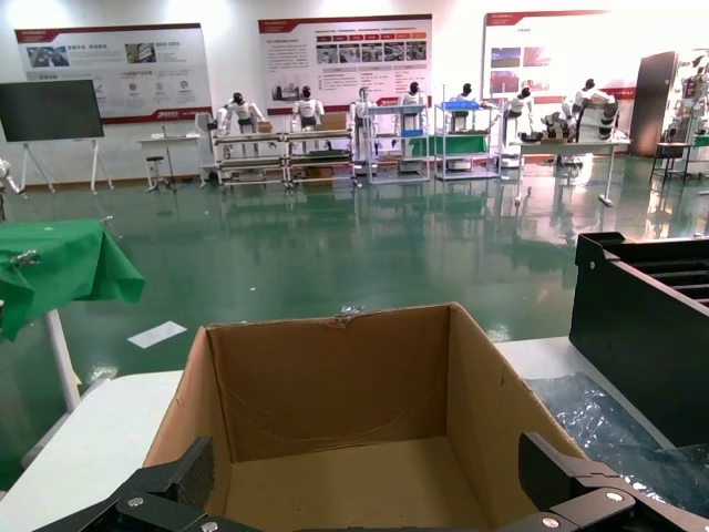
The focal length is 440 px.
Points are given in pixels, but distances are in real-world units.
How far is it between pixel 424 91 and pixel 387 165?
1.30 m

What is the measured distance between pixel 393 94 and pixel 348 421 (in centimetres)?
696.9

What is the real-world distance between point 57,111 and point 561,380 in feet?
20.45

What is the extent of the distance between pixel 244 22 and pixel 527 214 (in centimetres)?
485.8

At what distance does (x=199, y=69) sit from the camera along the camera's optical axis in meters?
6.33

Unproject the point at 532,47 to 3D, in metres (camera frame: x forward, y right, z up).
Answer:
(6.527, 2.739, 3.285)

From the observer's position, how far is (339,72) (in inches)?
261.12

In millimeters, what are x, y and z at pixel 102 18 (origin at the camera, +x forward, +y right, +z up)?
(6005, -3482, 3431)

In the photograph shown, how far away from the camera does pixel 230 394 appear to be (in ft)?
1.39

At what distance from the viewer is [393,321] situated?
1.374ft

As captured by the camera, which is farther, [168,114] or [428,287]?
[168,114]

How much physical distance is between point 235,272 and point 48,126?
359.8 cm

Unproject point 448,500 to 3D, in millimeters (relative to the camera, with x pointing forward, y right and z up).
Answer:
(393, 88, -216)

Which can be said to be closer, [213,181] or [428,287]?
[428,287]

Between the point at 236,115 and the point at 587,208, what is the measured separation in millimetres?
4939

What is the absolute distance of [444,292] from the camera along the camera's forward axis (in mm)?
2953

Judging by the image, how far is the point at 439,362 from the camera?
440mm

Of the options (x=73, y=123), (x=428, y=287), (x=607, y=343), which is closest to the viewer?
(x=607, y=343)

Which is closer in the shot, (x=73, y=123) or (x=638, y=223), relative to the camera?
(x=638, y=223)

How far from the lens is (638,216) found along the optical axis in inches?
168.14

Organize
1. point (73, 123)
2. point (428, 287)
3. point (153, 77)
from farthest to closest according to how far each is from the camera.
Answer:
point (153, 77)
point (73, 123)
point (428, 287)

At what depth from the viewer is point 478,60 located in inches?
263.58

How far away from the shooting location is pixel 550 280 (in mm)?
3032
